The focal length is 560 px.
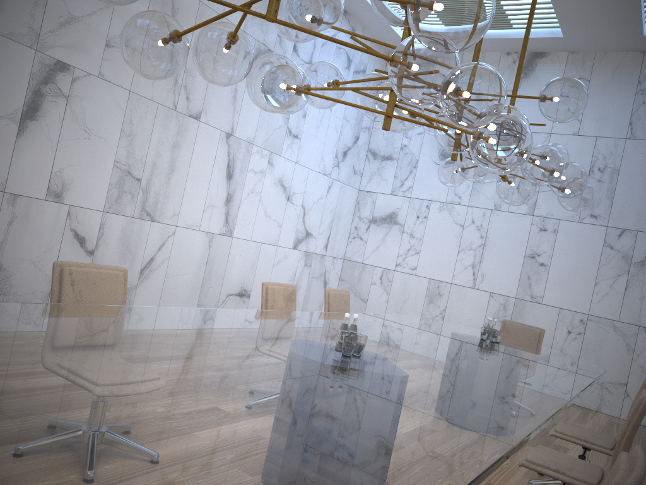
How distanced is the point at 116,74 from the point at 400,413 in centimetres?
473

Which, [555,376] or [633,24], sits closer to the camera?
[555,376]

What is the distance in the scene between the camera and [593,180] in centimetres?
793

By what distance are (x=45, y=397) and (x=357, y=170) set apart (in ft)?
28.0

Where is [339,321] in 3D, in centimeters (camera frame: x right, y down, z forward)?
(13, 62, 439)

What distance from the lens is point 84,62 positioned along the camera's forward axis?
520 cm

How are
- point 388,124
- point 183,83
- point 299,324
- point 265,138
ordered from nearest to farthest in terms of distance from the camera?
point 388,124
point 299,324
point 183,83
point 265,138

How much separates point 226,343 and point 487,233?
22.1 ft

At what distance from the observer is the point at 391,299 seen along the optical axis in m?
9.32

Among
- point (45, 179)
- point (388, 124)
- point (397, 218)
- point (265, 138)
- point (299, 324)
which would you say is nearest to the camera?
point (388, 124)

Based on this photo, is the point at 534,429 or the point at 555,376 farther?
the point at 555,376

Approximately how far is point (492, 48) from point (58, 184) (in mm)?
6737

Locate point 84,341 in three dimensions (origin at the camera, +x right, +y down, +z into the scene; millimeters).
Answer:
(-897, 371, 2101)

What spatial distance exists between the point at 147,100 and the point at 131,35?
381cm

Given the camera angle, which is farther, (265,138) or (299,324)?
(265,138)

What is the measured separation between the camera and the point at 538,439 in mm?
5416

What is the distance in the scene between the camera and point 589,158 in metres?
8.00

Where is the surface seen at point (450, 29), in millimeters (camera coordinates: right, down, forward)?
(403, -675, 1773)

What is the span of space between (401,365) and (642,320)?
19.1 feet

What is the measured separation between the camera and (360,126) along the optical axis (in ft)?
31.4

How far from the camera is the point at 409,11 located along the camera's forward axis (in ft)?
6.05

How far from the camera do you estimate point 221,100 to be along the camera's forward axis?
6733 mm

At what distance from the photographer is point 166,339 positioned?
7.99 ft
